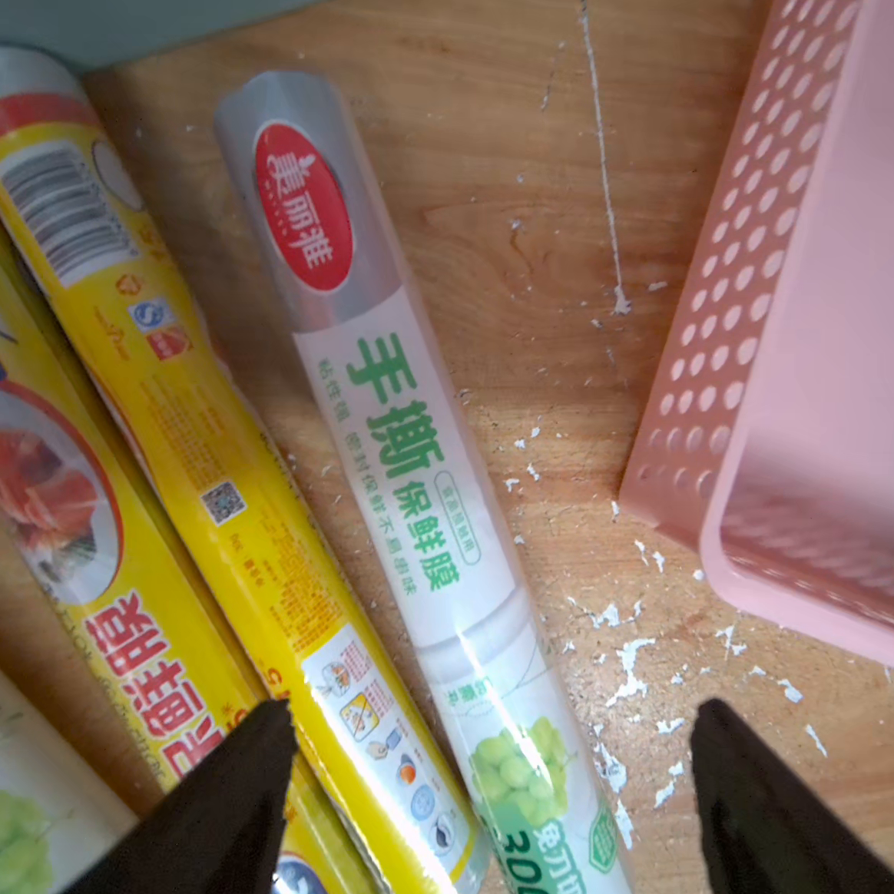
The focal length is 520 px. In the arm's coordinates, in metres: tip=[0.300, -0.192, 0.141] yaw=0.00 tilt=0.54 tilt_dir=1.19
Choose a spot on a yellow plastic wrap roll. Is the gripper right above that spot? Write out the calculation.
Yellow plastic wrap roll: at (18, 114)
Spot straight below the gripper: (431, 594)
Gap right in the image ≈ -0.132 m
Gap up in the image ≈ 0.149 m
Image right, in the arm's axes = (cos(yaw), sin(yaw)) = (cos(0.00), sin(0.00)) = (1.000, 0.000)
Image up, in the arm's axes = (-sin(yaw), cos(yaw)) = (0.000, 1.000)
Move = gap right * image right + gap up * image up = -0.132 * (1.000, 0.000) + 0.149 * (0.000, 1.000) = (-0.132, 0.149) m
New position = tip + move = (0.300, -0.192) + (-0.132, 0.149) = (0.168, -0.043) m
Length of the move = sqrt((-0.132)^2 + 0.149^2) = 0.199 m
Lined up (within 0.02 m)? 0.199 >= 0.02, so no
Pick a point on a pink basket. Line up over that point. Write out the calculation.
Pink basket: at (857, 267)
Spot straight below the gripper: (431, 594)
Gap right in the image ≈ 0.213 m
Gap up in the image ≈ 0.128 m
Image right, in the arm's axes = (cos(yaw), sin(yaw)) = (cos(0.00), sin(0.00)) = (1.000, 0.000)
Image up, in the arm's axes = (-sin(yaw), cos(yaw)) = (0.000, 1.000)
Move = gap right * image right + gap up * image up = 0.213 * (1.000, 0.000) + 0.128 * (0.000, 1.000) = (0.213, 0.128) m
New position = tip + move = (0.300, -0.192) + (0.213, 0.128) = (0.513, -0.064) m
Length of the move = sqrt(0.213^2 + 0.128^2) = 0.249 m
Lined up to begin with (within 0.02 m)? 0.249 >= 0.02, so no
